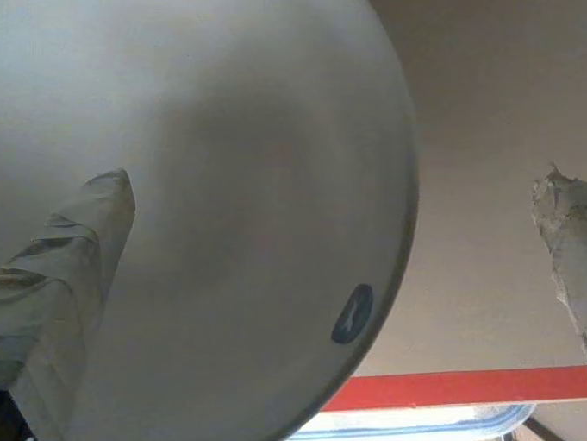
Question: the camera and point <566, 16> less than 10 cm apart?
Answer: nope

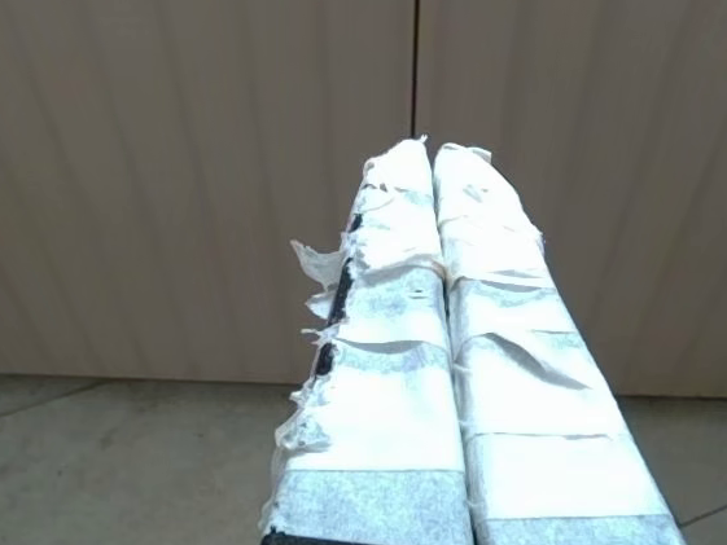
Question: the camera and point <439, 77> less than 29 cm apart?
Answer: nope

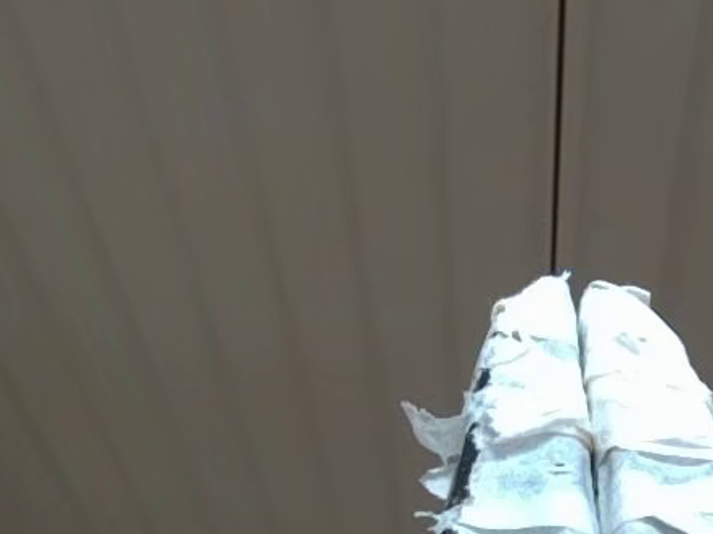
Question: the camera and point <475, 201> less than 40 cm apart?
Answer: nope

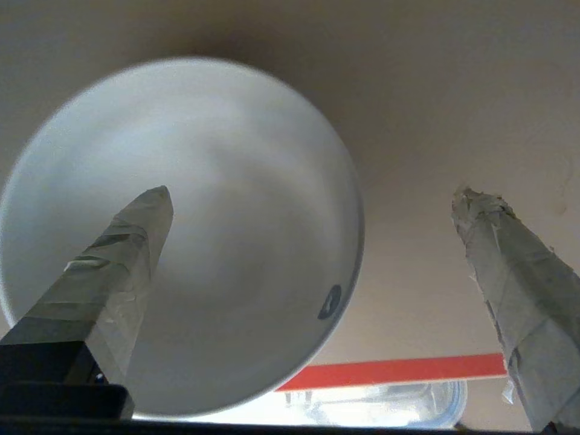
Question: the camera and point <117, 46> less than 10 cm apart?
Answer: nope

